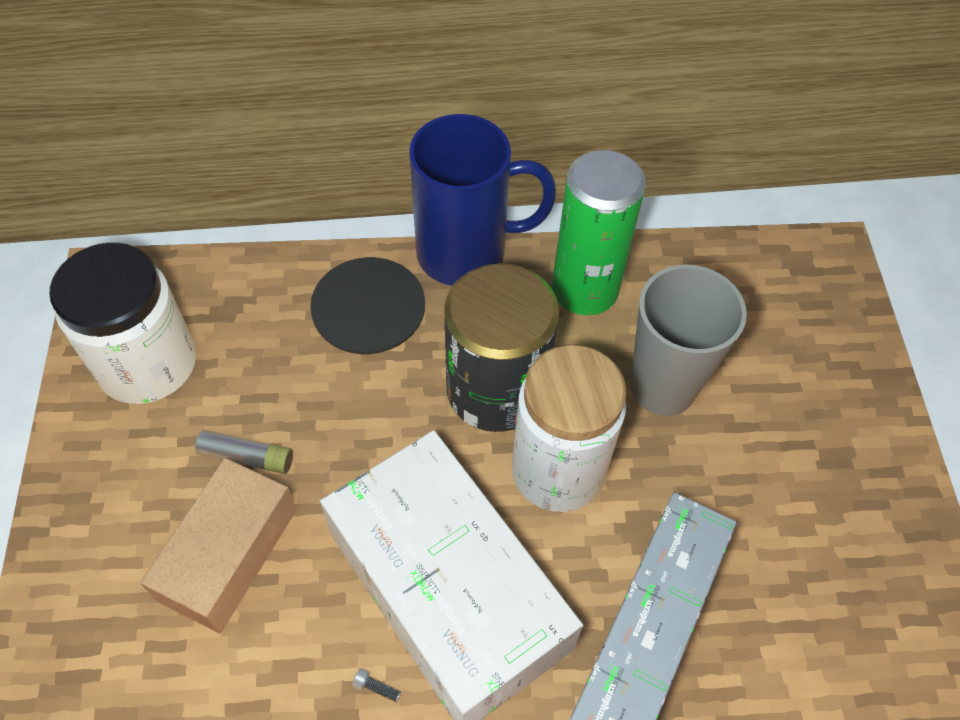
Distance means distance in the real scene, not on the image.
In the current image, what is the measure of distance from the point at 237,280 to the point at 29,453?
0.647ft

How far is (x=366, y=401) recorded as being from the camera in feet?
2.28

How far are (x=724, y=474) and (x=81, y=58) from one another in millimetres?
1573

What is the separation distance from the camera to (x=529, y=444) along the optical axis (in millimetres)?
585

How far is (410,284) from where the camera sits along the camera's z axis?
744 mm

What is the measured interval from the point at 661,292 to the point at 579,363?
10.9cm

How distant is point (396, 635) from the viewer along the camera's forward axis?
1.991ft

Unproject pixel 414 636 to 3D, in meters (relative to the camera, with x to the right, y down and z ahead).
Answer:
(-0.038, 0.159, 0.544)

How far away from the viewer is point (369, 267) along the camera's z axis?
0.75 meters

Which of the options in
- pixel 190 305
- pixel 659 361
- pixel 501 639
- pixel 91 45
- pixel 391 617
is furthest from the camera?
pixel 91 45

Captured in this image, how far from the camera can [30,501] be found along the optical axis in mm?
649

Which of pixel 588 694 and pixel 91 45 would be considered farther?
pixel 91 45

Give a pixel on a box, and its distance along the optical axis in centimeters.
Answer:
(220, 545), 59.3 centimeters

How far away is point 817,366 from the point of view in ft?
2.35

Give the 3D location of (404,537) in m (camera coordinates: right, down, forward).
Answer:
(-0.046, 0.108, 0.575)

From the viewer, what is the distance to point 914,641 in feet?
2.00

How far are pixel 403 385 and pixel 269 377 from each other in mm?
100

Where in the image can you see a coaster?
(367, 305)

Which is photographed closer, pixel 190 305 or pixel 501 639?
pixel 501 639
